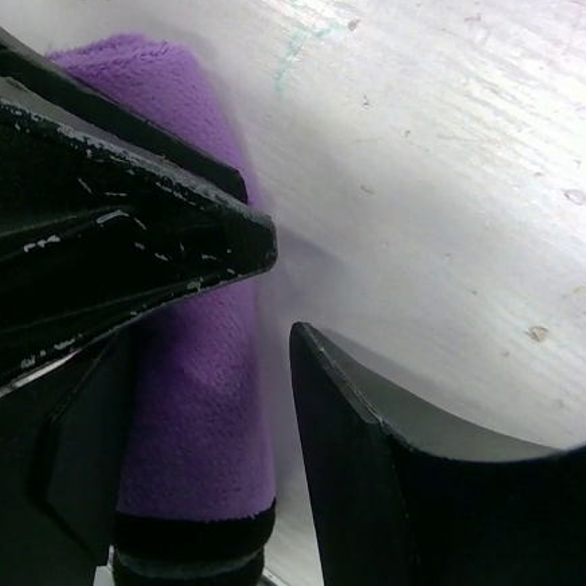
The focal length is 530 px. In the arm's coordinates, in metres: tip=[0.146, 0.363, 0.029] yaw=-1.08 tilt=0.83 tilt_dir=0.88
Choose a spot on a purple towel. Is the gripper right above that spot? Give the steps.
Purple towel: at (195, 519)
Where the gripper would land: (211, 335)
Error right in the image ≈ 0.001 m
Error up in the image ≈ -0.046 m
Image right, in the arm's axes = (cos(yaw), sin(yaw)) = (cos(-1.08), sin(-1.08)) = (0.471, -0.882)
Image up, in the arm's axes = (-sin(yaw), cos(yaw)) = (0.882, 0.471)
Move = error right × image right + error up × image up = 0.001 × (0.471, -0.882) + (-0.046) × (0.882, 0.471) = (-0.040, -0.023) m
Goal = tip + move = (0.146, 0.363) + (-0.040, -0.023) = (0.106, 0.340) m
Distance to move = √((-0.040)² + (-0.023)²) = 0.046 m
Lined up (within 0.02 m)? 0.046 ≥ 0.02, so no
